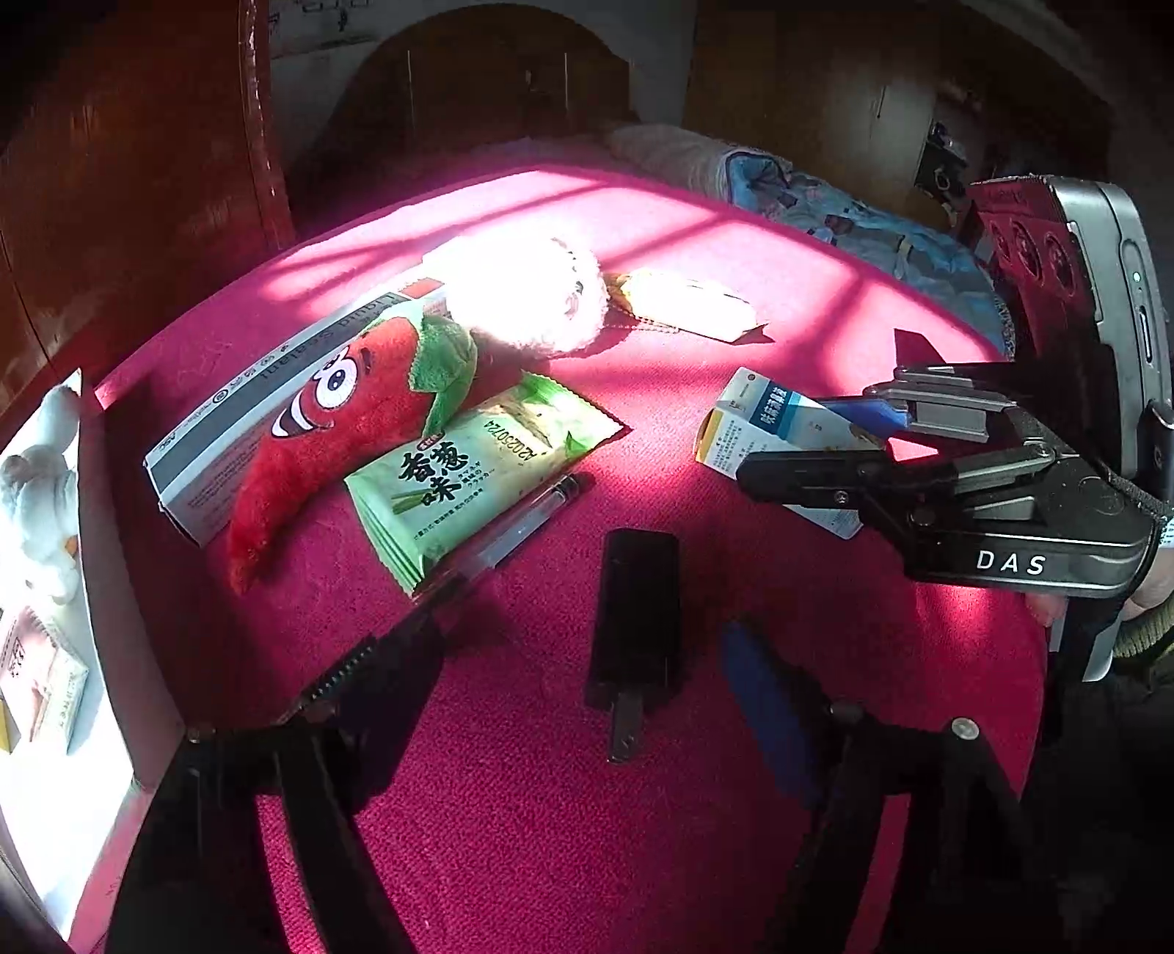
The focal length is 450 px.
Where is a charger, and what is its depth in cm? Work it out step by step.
Pixel: (634, 609)
Edge pixels: (591, 641), (682, 652)
Apparent span = √((682 - 591)² + (652 - 641)²) = 92 px
True span ≈ 2.2 cm
Depth = focal length × true span / apparent span = 450 × 2.2 / 92 = 10.8 cm
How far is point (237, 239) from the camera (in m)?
0.26
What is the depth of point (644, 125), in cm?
139.2
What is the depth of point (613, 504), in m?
0.16
